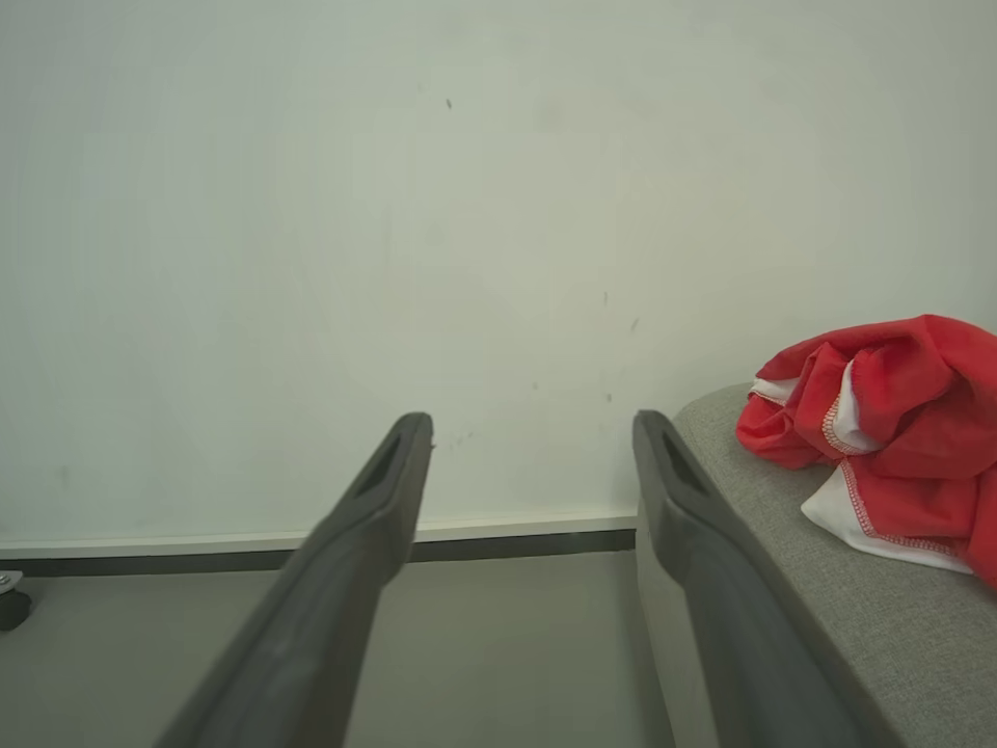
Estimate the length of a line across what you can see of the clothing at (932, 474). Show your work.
True size: about 12.6 cm
Edges: (901, 559), (985, 332)
Size in pixels = sqrt((985 - 901)^2 + (559 - 332)^2) = 242 px
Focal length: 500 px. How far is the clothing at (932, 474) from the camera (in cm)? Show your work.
Depth = focal length * true size / size in pixels = 500 * 12.6 / 242 = 26.0 cm
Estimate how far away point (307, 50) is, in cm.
46.0
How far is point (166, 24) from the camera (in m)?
0.445
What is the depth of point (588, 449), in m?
0.671
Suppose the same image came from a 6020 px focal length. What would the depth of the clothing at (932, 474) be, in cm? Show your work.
Depth = focal length * true size / size in pixels = 6020 * 12.6 / 242 = 313.4 cm
